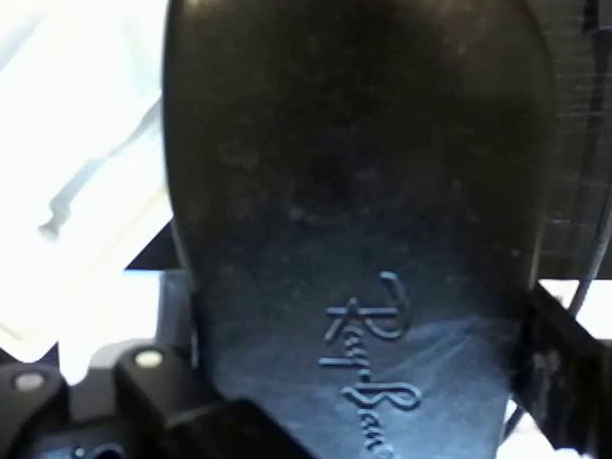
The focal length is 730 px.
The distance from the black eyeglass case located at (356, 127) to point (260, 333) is 4 cm.
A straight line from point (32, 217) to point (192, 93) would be 11 cm long.
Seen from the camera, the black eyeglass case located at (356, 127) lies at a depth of 13 cm.
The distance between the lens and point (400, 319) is 14 cm.
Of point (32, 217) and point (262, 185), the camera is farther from point (32, 217).
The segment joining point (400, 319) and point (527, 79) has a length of 5 cm.
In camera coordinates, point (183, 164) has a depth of 13 cm.
